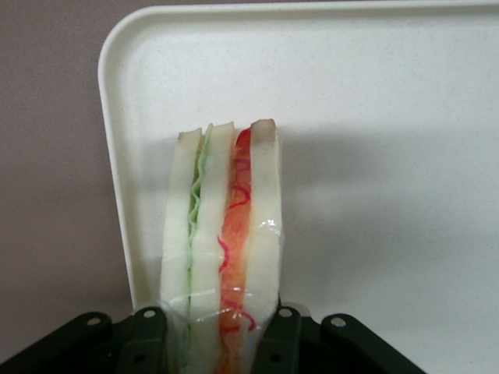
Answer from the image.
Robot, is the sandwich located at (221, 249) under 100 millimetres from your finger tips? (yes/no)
yes
